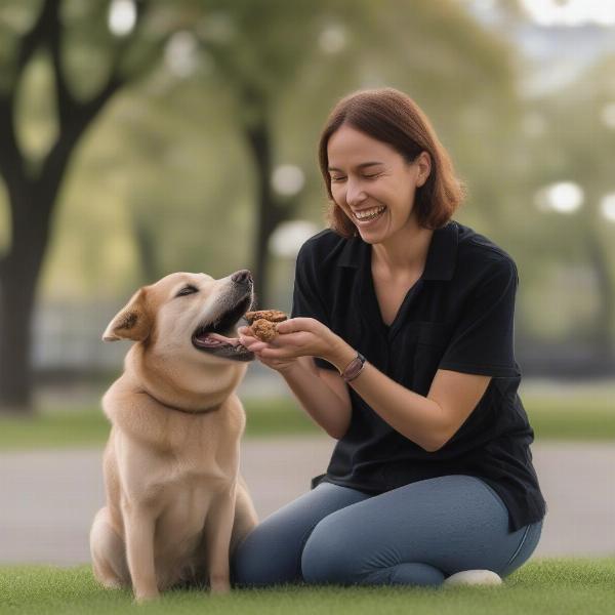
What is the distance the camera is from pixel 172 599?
4.16m

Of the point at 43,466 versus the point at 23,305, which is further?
the point at 23,305

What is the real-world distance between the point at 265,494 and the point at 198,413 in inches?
163

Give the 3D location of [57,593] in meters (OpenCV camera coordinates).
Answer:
(-0.94, 1.08, 4.48)

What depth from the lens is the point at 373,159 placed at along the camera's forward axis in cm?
414

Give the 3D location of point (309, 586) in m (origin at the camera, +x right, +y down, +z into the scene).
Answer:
(0.01, 1.03, 4.37)

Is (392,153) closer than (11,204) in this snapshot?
Yes

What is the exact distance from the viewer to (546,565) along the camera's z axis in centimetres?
521

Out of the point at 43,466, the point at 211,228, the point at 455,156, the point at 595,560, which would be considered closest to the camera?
the point at 595,560

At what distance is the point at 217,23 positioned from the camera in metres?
17.1

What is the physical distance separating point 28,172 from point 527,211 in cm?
1495

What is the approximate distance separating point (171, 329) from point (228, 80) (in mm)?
13734

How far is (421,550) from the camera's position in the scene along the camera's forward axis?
422cm

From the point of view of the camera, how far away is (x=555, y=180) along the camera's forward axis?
91.4ft

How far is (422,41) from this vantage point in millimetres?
18344

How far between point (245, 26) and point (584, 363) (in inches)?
847

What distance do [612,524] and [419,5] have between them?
12586 mm

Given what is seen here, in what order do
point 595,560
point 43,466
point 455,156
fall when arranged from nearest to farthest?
1. point 595,560
2. point 43,466
3. point 455,156

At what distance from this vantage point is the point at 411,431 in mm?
4129

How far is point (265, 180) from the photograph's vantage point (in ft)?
63.7

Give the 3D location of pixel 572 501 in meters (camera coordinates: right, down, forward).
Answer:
(1.84, 1.35, 8.24)

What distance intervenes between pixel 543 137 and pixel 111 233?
10763mm

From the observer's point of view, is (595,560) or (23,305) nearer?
(595,560)
